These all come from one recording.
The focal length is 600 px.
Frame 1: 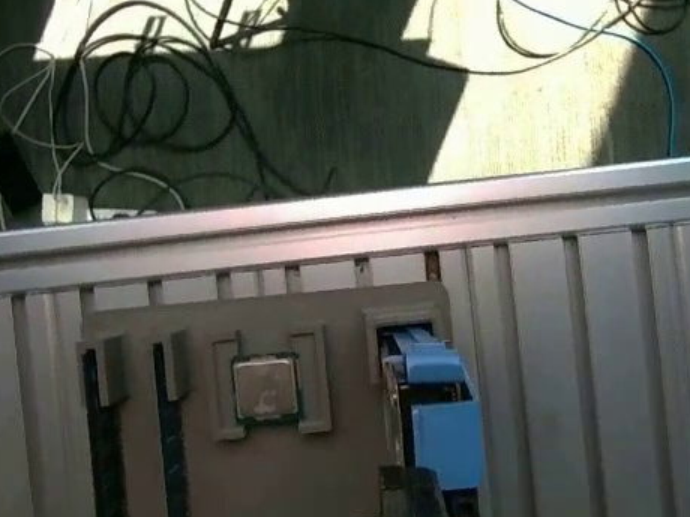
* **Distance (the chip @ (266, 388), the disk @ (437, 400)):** 15 cm
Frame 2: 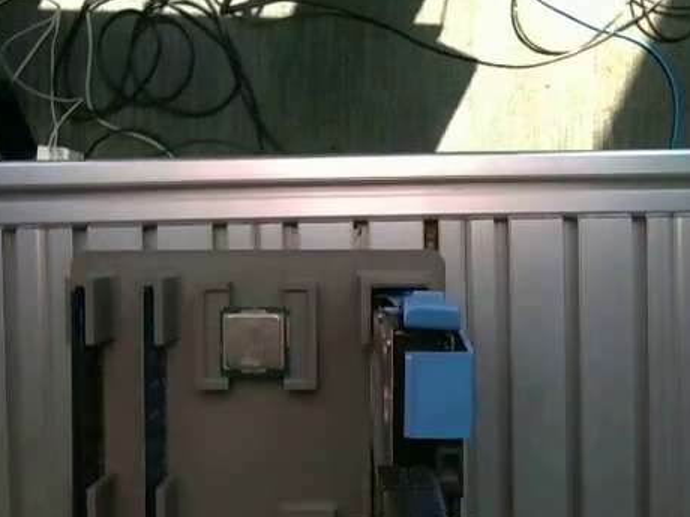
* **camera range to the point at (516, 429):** 33 cm
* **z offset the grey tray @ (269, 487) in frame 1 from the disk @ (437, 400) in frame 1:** 15 cm
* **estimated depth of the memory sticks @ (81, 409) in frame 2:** 31 cm
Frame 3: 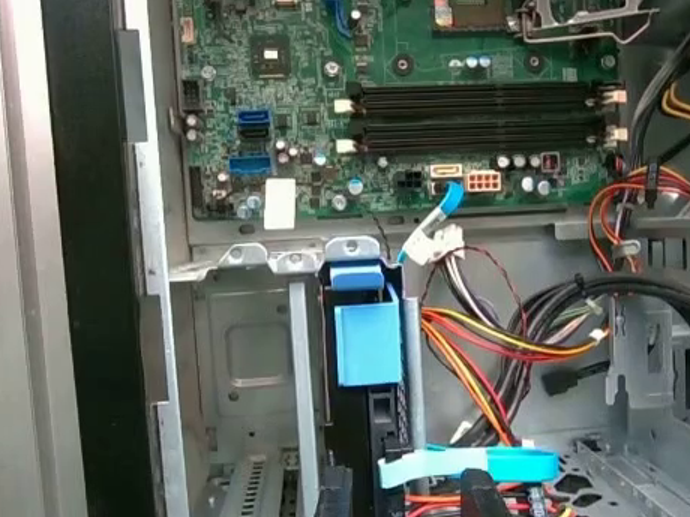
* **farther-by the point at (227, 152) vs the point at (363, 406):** 13 cm
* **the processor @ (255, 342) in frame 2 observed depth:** 32 cm
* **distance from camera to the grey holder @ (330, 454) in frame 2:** 33 cm
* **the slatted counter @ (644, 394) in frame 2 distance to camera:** 33 cm
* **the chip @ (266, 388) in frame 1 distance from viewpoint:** 32 cm
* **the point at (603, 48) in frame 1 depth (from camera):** 116 cm
